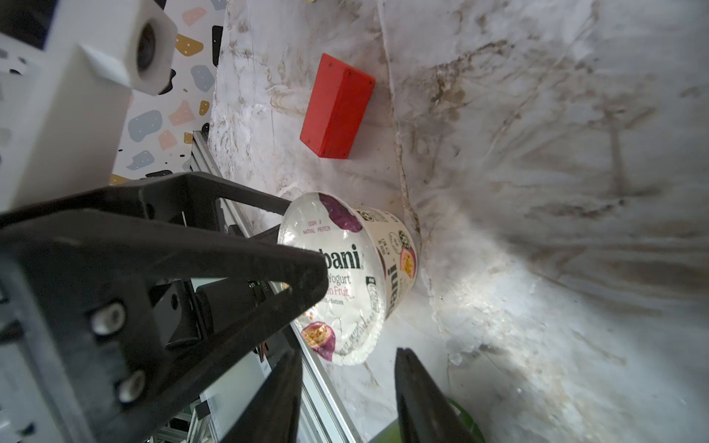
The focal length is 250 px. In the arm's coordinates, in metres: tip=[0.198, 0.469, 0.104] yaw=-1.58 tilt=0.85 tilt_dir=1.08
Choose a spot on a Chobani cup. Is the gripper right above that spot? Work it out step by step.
Chobani cup: at (360, 236)
Spot straight below the gripper: (447, 298)
Error right in the image ≈ -0.019 m
Error up in the image ≈ 0.041 m
Image right, in the arm's axes = (cos(yaw), sin(yaw)) = (cos(-1.58), sin(-1.58)) = (-0.009, -1.000)
Image up, in the arm's axes = (-sin(yaw), cos(yaw)) = (1.000, -0.009)
Move = error right * image right + error up * image up = -0.019 * (-0.009, -1.000) + 0.041 * (1.000, -0.009) = (0.041, 0.019) m
New position = tip + move = (0.198, 0.469) + (0.041, 0.019) = (0.239, 0.488) m
Length of the move = sqrt(0.041^2 + 0.019^2) = 0.045 m
Lined up (within 0.02 m)? 0.045 >= 0.02, so no
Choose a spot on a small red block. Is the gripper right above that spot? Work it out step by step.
Small red block: at (343, 88)
Spot straight below the gripper: (447, 298)
Error right in the image ≈ -0.059 m
Error up in the image ≈ 0.122 m
Image right, in the arm's axes = (cos(yaw), sin(yaw)) = (cos(-1.58), sin(-1.58)) = (-0.009, -1.000)
Image up, in the arm's axes = (-sin(yaw), cos(yaw)) = (1.000, -0.009)
Move = error right * image right + error up * image up = -0.059 * (-0.009, -1.000) + 0.122 * (1.000, -0.009) = (0.123, 0.058) m
New position = tip + move = (0.198, 0.469) + (0.123, 0.058) = (0.321, 0.527) m
Length of the move = sqrt(0.123^2 + 0.058^2) = 0.136 m
Lined up (within 0.02 m)? 0.136 >= 0.02, so no
